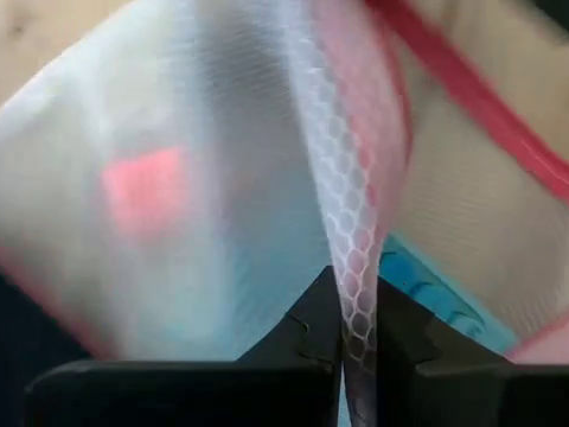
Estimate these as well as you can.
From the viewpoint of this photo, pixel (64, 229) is 7.4 inches away.
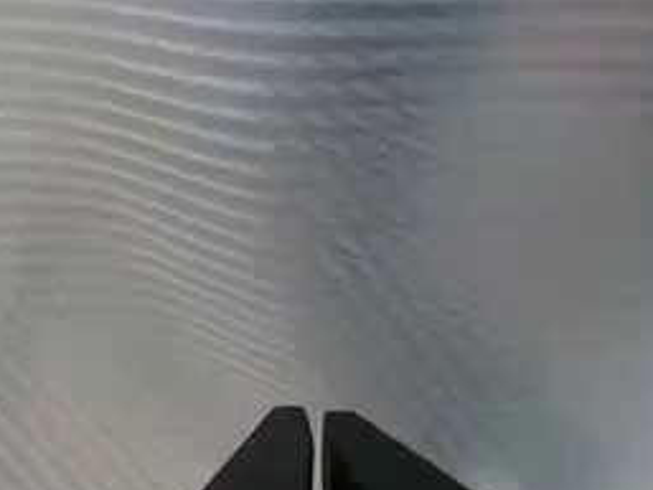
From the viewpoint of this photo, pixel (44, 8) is 5.9 inches away.
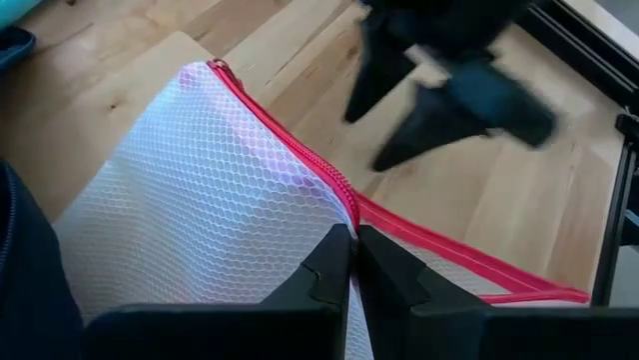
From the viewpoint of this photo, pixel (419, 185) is 11.7 inches away.
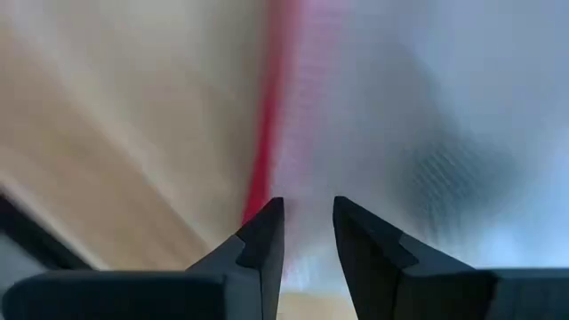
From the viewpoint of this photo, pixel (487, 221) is 5.5 inches away.
